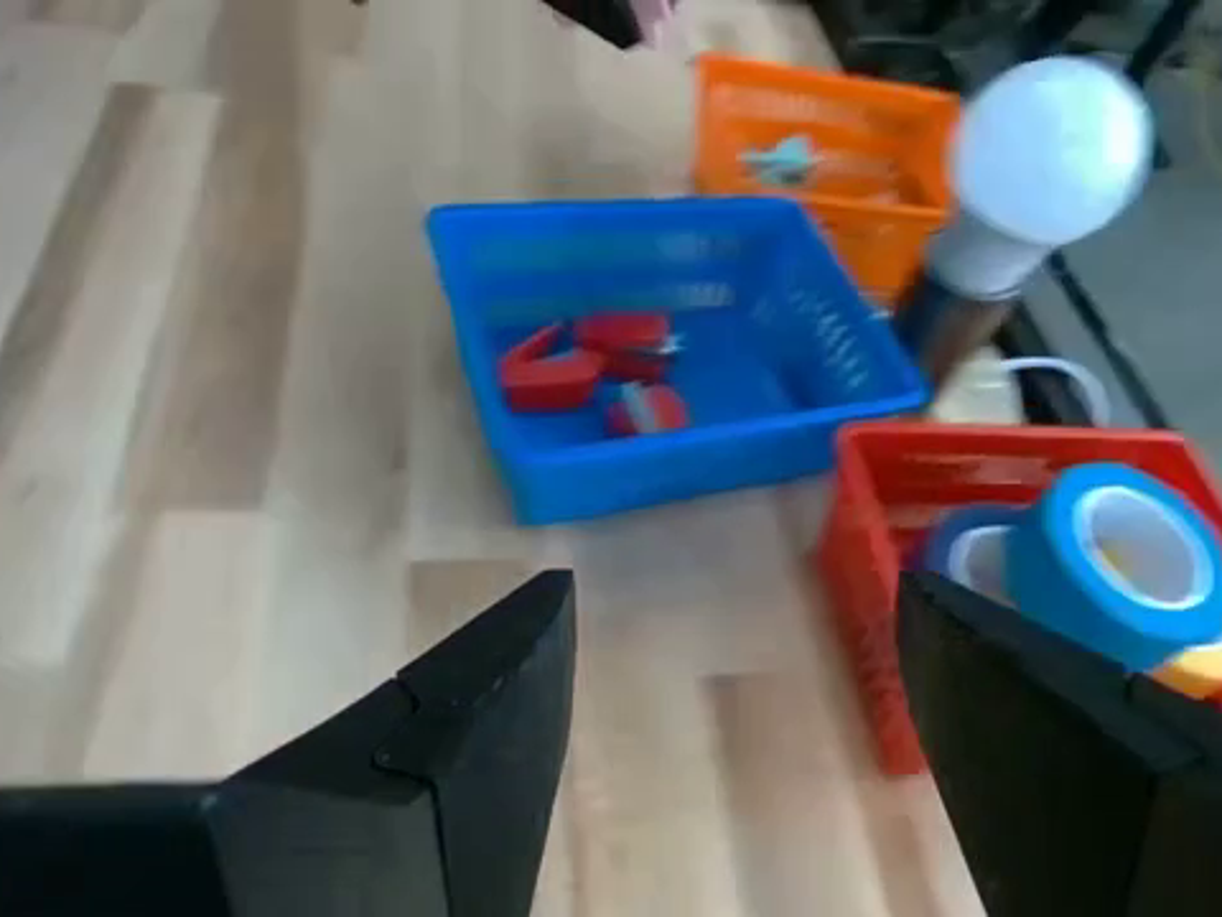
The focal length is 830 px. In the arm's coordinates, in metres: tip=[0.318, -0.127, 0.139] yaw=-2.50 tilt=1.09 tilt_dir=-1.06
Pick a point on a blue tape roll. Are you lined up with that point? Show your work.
Blue tape roll: pixel (1108, 526)
Where the gripper would land if lowered vertically: (572, 885)
Gap right in the picture ≈ 0.154 m
Gap up in the picture ≈ 0.099 m
Picture right, in the arm's axes = (cos(yaw), sin(yaw)) = (cos(-2.50), sin(-2.50)) = (-0.801, -0.598)
Picture up, in the arm's axes = (-sin(yaw), cos(yaw)) = (0.598, -0.801)
Move = gap right × picture right + gap up × picture up = 0.154 × (-0.801, -0.598) + 0.099 × (0.598, -0.801) = (-0.064, -0.171) m
New position = tip + move = (0.318, -0.127) + (-0.064, -0.171) = (0.254, -0.298) m
Distance to move = √((-0.064)² + (-0.171)²) = 0.183 m
Lined up (within 0.02 m)? 0.183 ≥ 0.02, so no
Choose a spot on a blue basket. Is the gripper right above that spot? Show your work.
Blue basket: pixel (793, 368)
Where the gripper would land if lowered vertically: (572, 885)
Gap right in the picture ≈ 0.074 m
Gap up in the picture ≈ 0.199 m
Picture right, in the arm's axes = (cos(yaw), sin(yaw)) = (cos(-2.50), sin(-2.50)) = (-0.801, -0.598)
Picture up, in the arm's axes = (-sin(yaw), cos(yaw)) = (0.598, -0.801)
Move = gap right × picture right + gap up × picture up = 0.074 × (-0.801, -0.598) + 0.199 × (0.598, -0.801) = (0.060, -0.204) m
New position = tip + move = (0.318, -0.127) + (0.060, -0.204) = (0.378, -0.331) m
Distance to move = √(0.060² + (-0.204)²) = 0.213 m
Lined up (within 0.02 m)? 0.213 ≥ 0.02, so no
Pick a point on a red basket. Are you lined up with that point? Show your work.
Red basket: pixel (917, 469)
Where the gripper would land if lowered vertically: (572, 885)
Gap right in the picture ≈ 0.107 m
Gap up in the picture ≈ 0.133 m
Picture right, in the arm's axes = (cos(yaw), sin(yaw)) = (cos(-2.50), sin(-2.50)) = (-0.801, -0.598)
Picture up, in the arm's axes = (-sin(yaw), cos(yaw)) = (0.598, -0.801)
Move = gap right × picture right + gap up × picture up = 0.107 × (-0.801, -0.598) + 0.133 × (0.598, -0.801) = (-0.006, -0.171) m
New position = tip + move = (0.318, -0.127) + (-0.006, -0.171) = (0.312, -0.298) m
Distance to move = √((-0.006)² + (-0.171)²) = 0.171 m
Lined up (within 0.02 m)? 0.171 ≥ 0.02, so no
